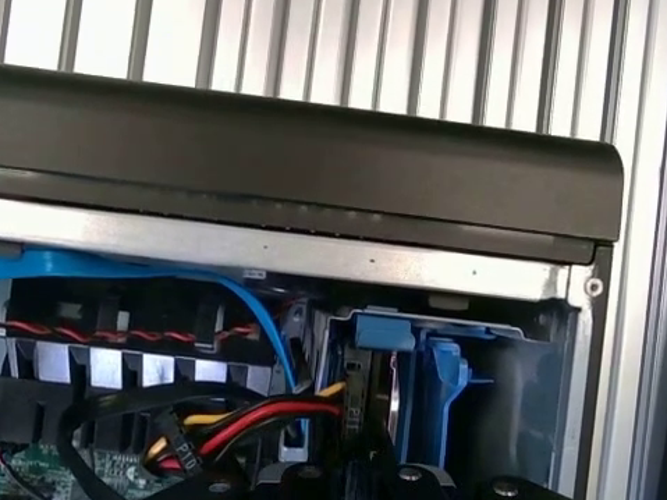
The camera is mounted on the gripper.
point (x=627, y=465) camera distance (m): 0.325
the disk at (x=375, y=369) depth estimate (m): 0.162
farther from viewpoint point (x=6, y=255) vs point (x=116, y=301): point (x=116, y=301)
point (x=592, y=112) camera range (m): 0.340
